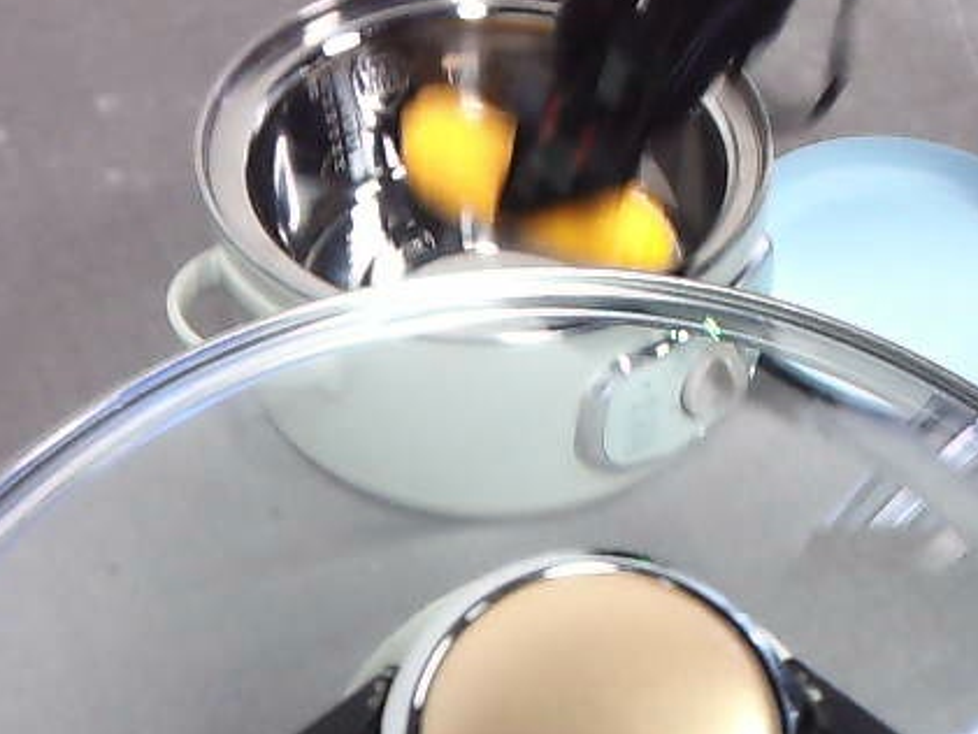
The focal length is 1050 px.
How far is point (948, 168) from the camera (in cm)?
61.9
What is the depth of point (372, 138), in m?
0.52
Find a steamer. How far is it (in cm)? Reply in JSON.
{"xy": [440, 423], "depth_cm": 41.7}
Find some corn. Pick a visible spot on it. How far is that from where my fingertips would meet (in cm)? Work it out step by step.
Where the fingertips would meet: at (593, 697), depth ≈ 13.3 cm
Corn: at (600, 231), depth ≈ 46.8 cm
Ahead = object depth - fingertip depth = 46.8 - 13.3 = 33.5 cm
Right of the fingertips ≈ 0.3 cm
Down from the fingertips ≈ -14.0 cm
Total distance = √(ahead² + right² + down²) = √(33.5² + 0.3² + (-14.0)²) = 36.3 cm
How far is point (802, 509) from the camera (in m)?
0.50
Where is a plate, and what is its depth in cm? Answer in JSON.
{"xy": [925, 252], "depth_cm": 59.4}
